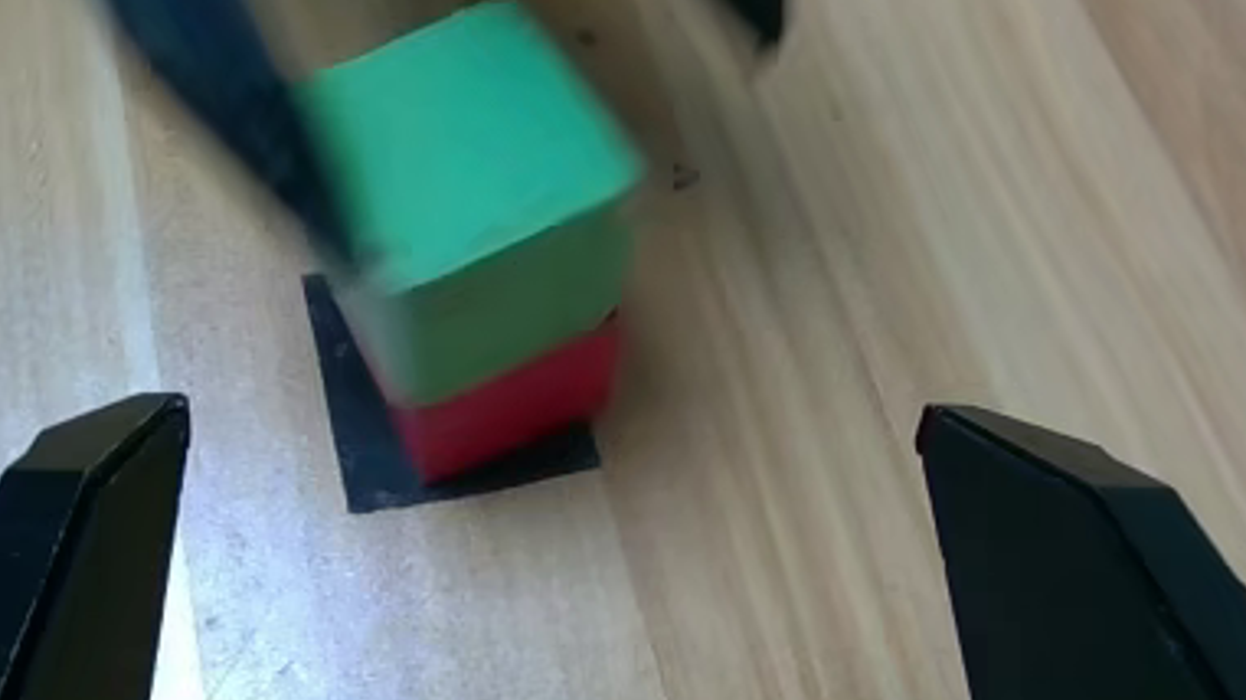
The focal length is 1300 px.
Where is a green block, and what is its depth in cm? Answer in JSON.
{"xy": [482, 168], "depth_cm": 18.3}
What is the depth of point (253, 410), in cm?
25.5
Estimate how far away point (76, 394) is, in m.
0.257
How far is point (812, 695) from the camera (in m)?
0.227
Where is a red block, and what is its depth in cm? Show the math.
Location: (554, 390)
Edges: (406, 446), (616, 362)
Apparent size = sqrt((616 - 406)**2 + (446 - 362)**2) = 226 px
Physical size ~ 4.1 cm
Distance = focal length * physical size / apparent size = 1300 * 4.1 / 226 = 23.6 cm
